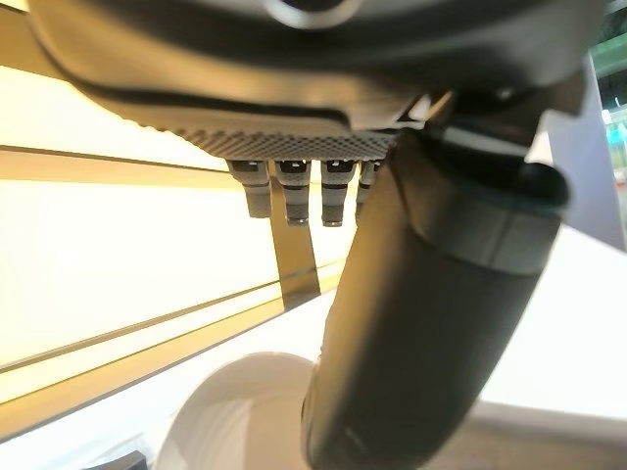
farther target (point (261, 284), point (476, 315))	Point (261, 284).
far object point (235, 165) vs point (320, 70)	Point (235, 165).
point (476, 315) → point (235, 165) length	9.7 cm.
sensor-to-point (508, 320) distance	6.4 cm.
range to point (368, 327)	6.8 cm.
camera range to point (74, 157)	40.2 cm.
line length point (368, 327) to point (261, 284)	63.3 cm.
